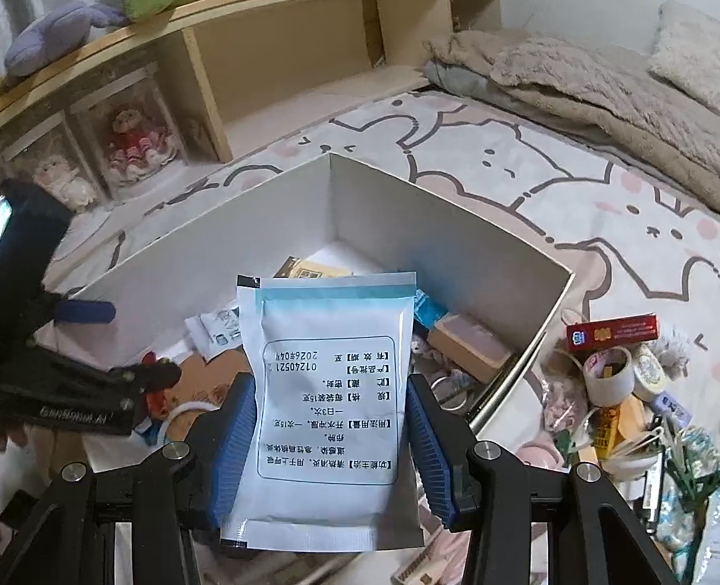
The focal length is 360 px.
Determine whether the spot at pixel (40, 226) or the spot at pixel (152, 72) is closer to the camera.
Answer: The spot at pixel (40, 226).
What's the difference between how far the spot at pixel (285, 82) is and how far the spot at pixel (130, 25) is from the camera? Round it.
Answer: 47 centimeters.
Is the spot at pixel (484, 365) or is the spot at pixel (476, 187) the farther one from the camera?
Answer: The spot at pixel (476, 187).
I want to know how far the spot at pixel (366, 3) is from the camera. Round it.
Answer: 80 centimeters.
